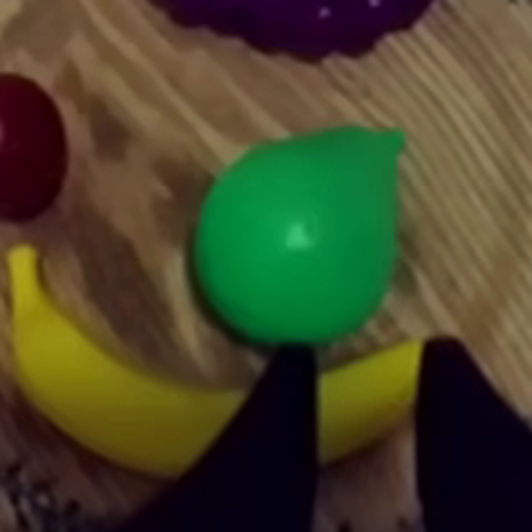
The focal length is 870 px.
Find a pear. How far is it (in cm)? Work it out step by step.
Position in the image: (298, 224)
Edge pixels: (198, 229), (397, 240)
Size in the image = √((397 − 198)² + (240 − 229)²) = 199 px
Real size ≈ 6.5 cm
Depth = focal length × real size / size in the image = 870 × 6.5 / 199 = 28.4 cm
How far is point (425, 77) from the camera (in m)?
0.347
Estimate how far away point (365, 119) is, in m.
0.344
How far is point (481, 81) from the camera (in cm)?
34.6
